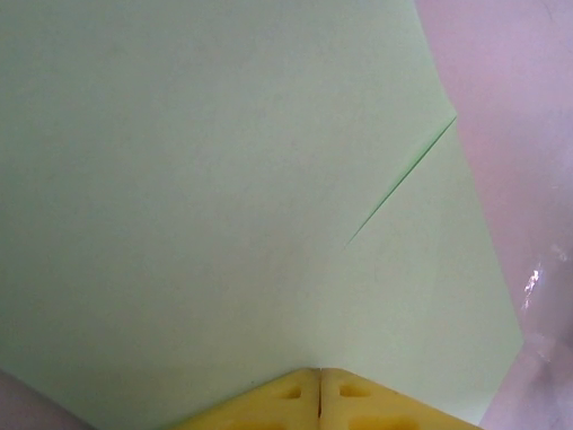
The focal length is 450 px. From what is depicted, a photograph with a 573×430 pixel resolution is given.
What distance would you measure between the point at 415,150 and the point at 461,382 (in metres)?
0.079

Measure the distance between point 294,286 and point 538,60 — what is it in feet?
0.358

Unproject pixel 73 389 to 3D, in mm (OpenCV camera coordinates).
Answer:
(-30, 25, 64)

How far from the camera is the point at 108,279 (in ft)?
0.214

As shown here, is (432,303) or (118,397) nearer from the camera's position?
(118,397)

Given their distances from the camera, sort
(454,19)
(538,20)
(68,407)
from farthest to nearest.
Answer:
(538,20) → (454,19) → (68,407)

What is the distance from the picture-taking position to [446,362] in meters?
0.127

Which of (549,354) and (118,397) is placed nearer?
(118,397)

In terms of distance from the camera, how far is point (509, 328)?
150mm

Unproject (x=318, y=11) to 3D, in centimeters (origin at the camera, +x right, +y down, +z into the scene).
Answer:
(0.6, -3.7, 8.1)

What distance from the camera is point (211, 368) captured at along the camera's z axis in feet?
0.256

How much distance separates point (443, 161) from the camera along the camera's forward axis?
111mm

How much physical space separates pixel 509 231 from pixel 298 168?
0.091 m

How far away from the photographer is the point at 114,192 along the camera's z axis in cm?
6.4

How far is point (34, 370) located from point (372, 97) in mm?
76

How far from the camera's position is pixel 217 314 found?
77mm

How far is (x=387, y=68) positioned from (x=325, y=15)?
0.019 m

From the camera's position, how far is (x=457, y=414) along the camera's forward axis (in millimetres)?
137

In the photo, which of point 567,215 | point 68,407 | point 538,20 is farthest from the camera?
point 567,215

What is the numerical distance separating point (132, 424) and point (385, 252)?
0.204 ft

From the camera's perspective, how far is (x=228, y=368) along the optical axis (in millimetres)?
80

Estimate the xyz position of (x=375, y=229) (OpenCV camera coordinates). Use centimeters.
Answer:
(2.0, 0.3, 9.9)

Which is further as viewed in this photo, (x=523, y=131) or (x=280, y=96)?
(x=523, y=131)
